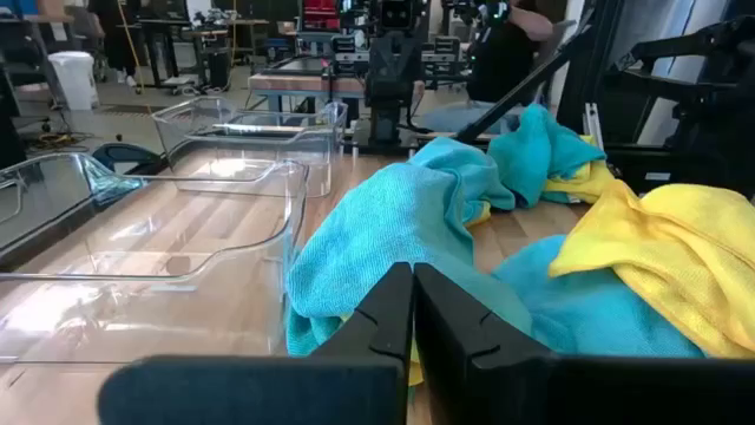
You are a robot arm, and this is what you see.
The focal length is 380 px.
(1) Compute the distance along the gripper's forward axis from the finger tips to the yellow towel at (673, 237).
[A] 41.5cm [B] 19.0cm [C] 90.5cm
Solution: [B] 19.0cm
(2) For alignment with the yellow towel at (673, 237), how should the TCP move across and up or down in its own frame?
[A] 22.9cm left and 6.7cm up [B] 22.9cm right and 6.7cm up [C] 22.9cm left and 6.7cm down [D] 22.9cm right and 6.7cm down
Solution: [D] 22.9cm right and 6.7cm down
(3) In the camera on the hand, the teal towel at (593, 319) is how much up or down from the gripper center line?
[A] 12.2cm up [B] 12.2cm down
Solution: [B] 12.2cm down
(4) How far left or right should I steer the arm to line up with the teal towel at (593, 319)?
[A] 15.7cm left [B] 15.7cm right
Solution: [B] 15.7cm right
